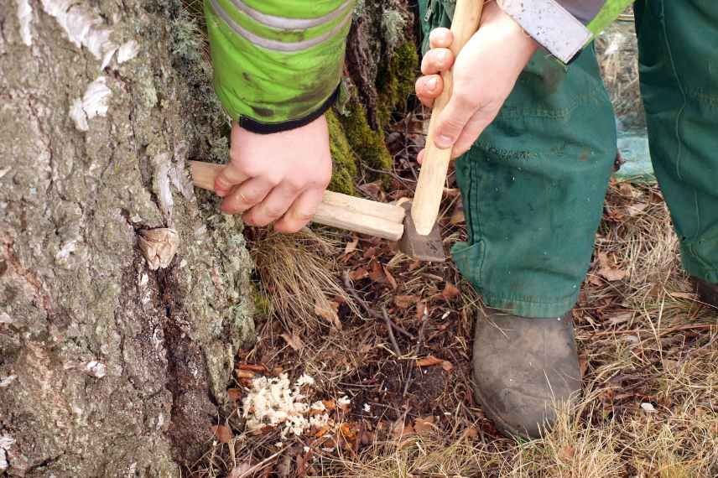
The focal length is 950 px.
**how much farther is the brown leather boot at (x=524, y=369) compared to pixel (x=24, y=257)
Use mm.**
292

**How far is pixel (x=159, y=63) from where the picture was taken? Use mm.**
826

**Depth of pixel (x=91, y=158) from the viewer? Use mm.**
772

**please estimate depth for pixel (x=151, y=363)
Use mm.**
873

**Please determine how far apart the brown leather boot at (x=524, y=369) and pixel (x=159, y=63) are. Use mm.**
511

